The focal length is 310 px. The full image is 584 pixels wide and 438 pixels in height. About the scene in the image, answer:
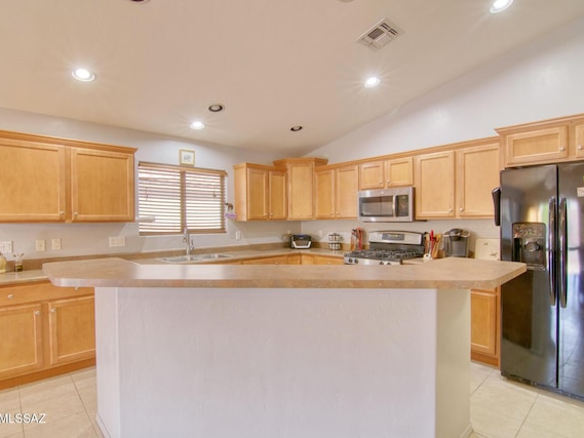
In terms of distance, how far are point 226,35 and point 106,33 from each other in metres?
0.83

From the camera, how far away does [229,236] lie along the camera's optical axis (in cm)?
454

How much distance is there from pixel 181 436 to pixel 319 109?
11.2 feet

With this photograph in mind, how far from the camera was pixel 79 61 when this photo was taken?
236 centimetres

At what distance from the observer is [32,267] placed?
9.83 ft

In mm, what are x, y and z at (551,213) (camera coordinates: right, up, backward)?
(2024, 40, -2457)

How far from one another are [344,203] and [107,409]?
3.45 metres

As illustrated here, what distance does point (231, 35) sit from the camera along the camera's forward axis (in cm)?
236

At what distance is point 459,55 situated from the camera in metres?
3.12

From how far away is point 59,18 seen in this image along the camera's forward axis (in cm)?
197

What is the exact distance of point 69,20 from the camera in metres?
1.98

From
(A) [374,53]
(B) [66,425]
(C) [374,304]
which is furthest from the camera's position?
(A) [374,53]

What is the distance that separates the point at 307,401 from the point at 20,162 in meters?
3.09

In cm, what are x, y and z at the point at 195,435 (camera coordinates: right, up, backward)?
(-50, -111, -157)

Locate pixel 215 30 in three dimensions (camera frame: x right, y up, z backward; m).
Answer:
(-0.57, 1.40, -2.28)

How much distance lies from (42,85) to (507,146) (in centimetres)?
404

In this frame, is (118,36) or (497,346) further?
(497,346)

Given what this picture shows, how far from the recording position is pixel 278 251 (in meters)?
4.57

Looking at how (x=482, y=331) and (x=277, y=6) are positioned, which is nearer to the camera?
(x=277, y=6)

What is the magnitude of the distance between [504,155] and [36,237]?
4.50 m

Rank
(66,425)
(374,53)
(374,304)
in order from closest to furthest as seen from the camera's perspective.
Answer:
(374,304) < (66,425) < (374,53)

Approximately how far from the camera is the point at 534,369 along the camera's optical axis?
8.35ft

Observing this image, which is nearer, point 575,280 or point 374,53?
point 575,280
